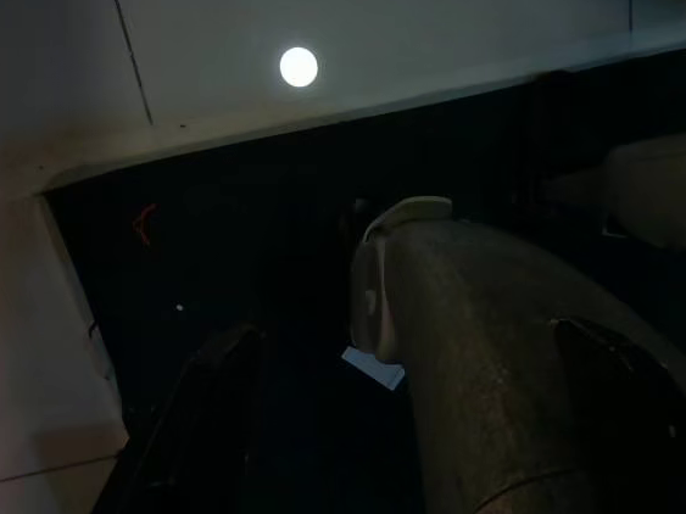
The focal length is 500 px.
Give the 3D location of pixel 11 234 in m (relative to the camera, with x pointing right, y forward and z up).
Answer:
(-0.317, 0.486, 0.021)

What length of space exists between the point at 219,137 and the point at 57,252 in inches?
7.67

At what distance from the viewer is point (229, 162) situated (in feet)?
1.660

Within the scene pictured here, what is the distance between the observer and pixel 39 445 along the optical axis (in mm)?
521

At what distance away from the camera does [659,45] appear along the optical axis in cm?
57.5

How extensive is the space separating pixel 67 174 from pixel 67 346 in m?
0.172

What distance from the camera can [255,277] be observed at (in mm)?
533

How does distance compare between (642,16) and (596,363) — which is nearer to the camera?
(596,363)

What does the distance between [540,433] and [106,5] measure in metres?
0.532

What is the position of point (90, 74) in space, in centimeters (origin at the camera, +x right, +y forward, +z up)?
(-24.0, 48.2, 17.4)

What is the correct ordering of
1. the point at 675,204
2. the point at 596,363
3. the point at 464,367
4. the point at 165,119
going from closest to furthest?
the point at 596,363
the point at 464,367
the point at 675,204
the point at 165,119

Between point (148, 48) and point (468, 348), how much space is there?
1.530 feet

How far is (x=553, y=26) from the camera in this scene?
1.810 ft

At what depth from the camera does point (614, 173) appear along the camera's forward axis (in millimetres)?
380

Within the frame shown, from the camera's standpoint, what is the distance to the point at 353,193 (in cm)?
53.4

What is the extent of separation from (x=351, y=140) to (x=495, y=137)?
0.551ft

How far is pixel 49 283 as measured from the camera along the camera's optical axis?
1.637ft

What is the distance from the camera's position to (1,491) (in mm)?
522

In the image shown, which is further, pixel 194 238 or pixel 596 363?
pixel 194 238

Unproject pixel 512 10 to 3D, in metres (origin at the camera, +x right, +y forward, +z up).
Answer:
(0.186, 0.541, 0.271)

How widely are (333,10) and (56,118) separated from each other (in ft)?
0.948

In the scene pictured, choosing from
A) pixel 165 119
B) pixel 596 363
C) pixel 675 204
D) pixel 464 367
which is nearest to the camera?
pixel 596 363
